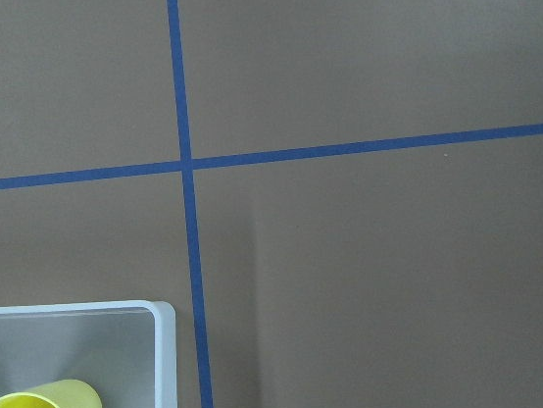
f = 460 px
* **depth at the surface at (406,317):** 40.6 cm
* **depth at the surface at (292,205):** 41.6 cm
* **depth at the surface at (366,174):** 42.1 cm
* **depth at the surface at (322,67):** 43.3 cm
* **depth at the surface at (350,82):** 43.1 cm
